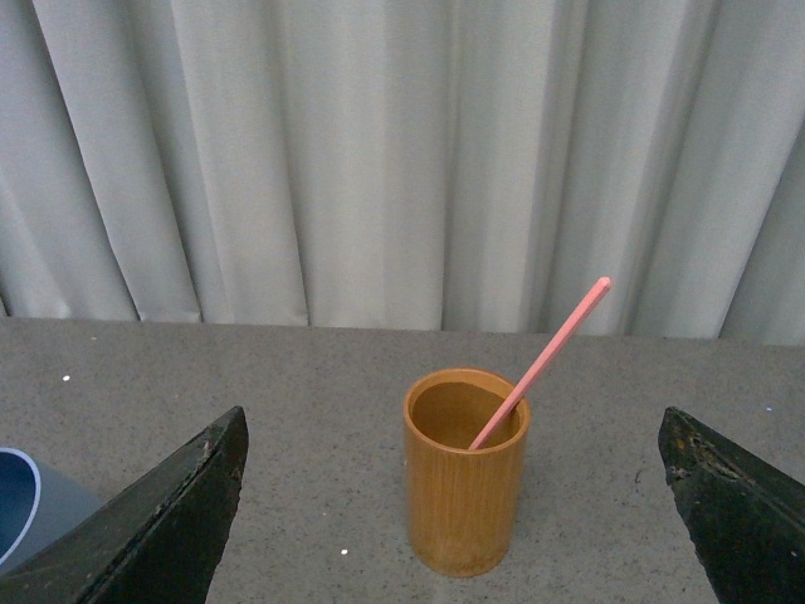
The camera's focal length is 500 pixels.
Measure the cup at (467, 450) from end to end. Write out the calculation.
True span ≈ 14.8 cm
Edges: (467, 369), (467, 575)
Span in the image = 575 − 369 = 206 px
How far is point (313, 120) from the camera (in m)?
0.536
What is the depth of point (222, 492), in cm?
8.7
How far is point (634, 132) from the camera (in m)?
0.525
